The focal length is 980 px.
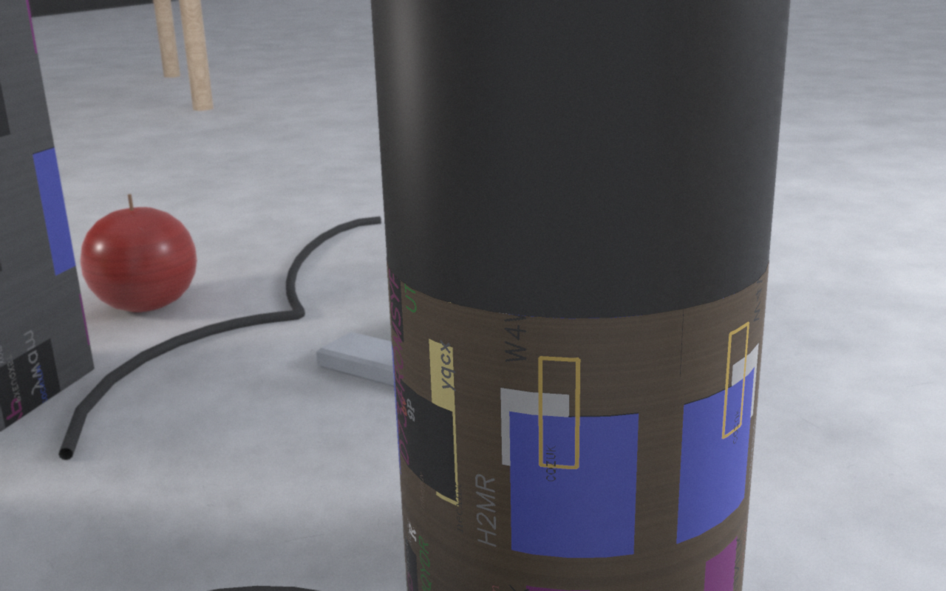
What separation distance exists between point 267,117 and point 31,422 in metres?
0.861

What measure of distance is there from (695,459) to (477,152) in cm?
8.0

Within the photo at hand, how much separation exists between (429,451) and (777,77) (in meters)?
0.108

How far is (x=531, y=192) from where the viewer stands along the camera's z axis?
18.2cm

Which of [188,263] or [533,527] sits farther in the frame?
[188,263]

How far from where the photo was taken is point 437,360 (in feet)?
0.677

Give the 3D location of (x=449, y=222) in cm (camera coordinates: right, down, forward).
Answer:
(-0.5, -1.4, 19.2)

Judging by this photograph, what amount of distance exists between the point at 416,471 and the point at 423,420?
0.053 feet

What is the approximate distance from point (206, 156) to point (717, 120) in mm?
960

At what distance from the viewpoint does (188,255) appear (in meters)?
0.621

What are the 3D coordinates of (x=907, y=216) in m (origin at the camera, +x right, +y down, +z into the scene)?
(0.349, -0.064, 0.786)

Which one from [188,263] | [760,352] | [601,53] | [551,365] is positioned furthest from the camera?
[188,263]

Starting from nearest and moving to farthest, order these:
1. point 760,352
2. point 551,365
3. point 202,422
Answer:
point 551,365 < point 760,352 < point 202,422

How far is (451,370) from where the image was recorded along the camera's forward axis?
0.204m

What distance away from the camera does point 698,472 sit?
0.683 feet

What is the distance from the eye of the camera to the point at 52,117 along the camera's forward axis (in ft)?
4.409

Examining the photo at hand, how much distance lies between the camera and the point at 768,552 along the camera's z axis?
0.373 meters

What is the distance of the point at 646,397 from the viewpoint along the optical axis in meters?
0.196

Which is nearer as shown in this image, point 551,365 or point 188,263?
point 551,365

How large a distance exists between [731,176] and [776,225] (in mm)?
614

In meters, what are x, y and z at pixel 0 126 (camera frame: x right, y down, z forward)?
(-0.226, -0.081, 0.467)

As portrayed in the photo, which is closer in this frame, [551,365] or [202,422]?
[551,365]

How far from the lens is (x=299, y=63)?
1.828m
